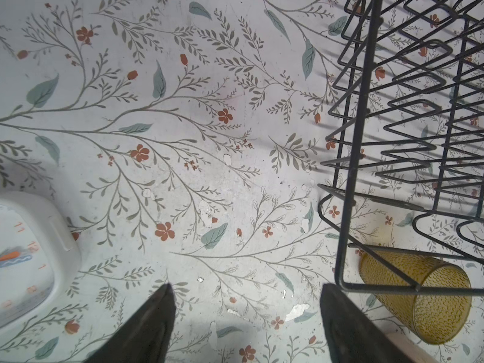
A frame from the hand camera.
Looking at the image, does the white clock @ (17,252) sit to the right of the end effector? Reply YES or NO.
NO

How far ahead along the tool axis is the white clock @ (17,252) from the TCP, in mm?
About 50 millimeters.

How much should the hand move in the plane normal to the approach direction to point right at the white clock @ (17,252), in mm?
177 millimeters left and 26 millimeters down.

